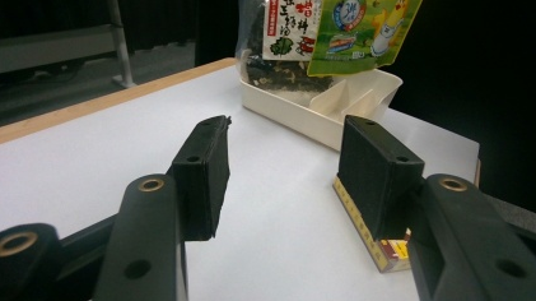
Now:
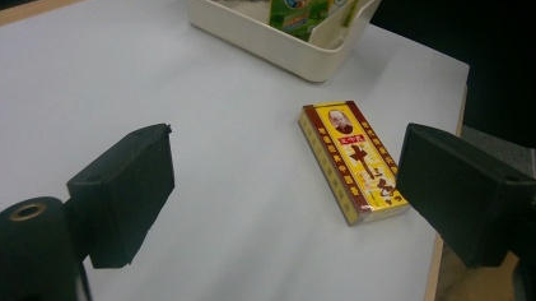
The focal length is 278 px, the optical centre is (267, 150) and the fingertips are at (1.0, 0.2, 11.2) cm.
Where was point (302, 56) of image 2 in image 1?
[330, 130]
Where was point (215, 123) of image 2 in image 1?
[266, 183]
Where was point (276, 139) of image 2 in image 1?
[315, 199]
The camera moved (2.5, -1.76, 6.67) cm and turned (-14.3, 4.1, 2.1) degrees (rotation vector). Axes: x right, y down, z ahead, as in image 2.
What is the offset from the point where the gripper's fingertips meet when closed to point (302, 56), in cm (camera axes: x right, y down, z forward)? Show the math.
In image 1: (330, 130)
Lens distortion: small
Without the rotation = (330, 130) rotated by (14.3, -4.1, -2.1) degrees = (310, 56)
Disparity in x = 310 - 302 = 8 px, too small to triangulate
Estimated depth: about 31.2 cm
Right of the camera = (x - centre x) * depth / focal length = (302 - 267) * 31.2 / 278 = 3.9 cm
Down from the camera = (y - centre y) * depth / focal length = (56 - 150) * 31.2 / 278 = -10.5 cm
Offset = (right, down, depth) - fingertips = (3.9, -10.5, 31.2) - (1.0, 0.2, 11.2) = (2.9, -10.7, 20.0) cm
Would the fingertips close on that exact spot? no
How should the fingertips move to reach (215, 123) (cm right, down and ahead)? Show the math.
In image 1: (266, 183)
Lens distortion: small
Without the rotation = (266, 183) rotated by (14.3, -4.1, -2.1) degrees = (246, 114)
Disparity in x = 246 - 215 = 31 px
Pixels from centre = 246 - 267 = -21 px
Depth = (focal length * move right - pixels from centre * move ahead) / disparity = (278 * 2.5 - (-21) * 6.67) / 31 = (695 - (-140.07)) / 31 = 835.07 / 31 = 26.9 cm
Right of the camera = (x - centre x) * depth / focal length = (215 - 267) * 26.9 / 278 = -5.0 cm
Down from the camera = (y - centre y) * depth / focal length = (123 - 150) * 26.9 / 278 = -2.6 cm
Offset = (right, down, depth) - fingertips = (-5.0, -2.6, 26.9) - (1.0, 0.2, 11.2) = (-6.0, -2.8, 15.7) cm
Would the fingertips close on that exact spot? no
